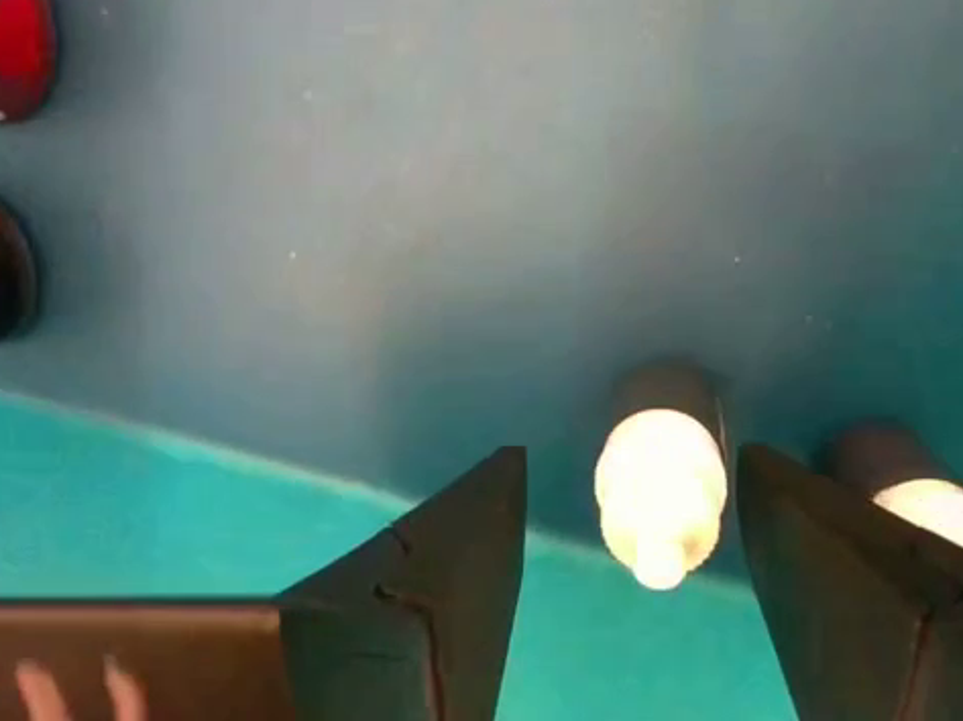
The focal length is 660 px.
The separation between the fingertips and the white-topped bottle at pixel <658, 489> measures 0.025 m.
